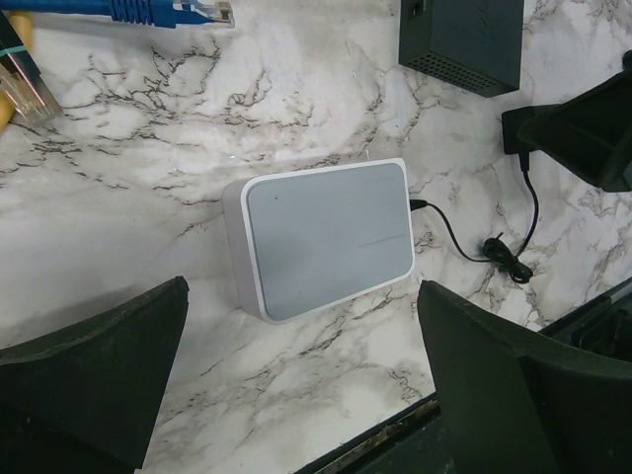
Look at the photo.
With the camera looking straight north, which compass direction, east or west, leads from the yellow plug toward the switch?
East.
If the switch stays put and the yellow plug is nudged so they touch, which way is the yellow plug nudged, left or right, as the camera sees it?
Right.
